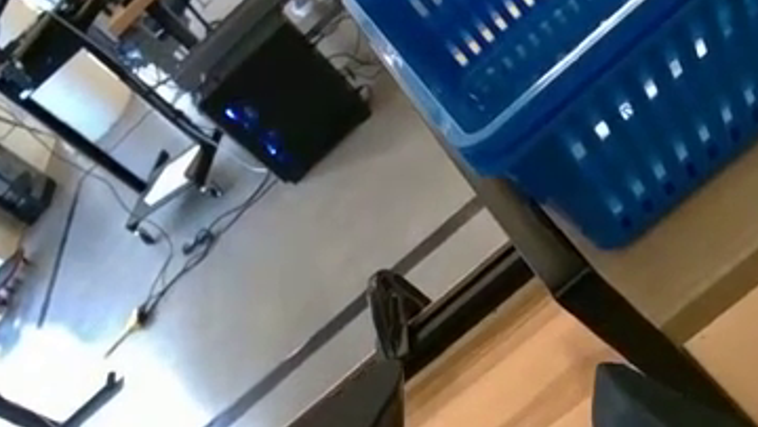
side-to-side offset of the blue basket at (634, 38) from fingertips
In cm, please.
2.8 centimeters right
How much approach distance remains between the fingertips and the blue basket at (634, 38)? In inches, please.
2.1 inches
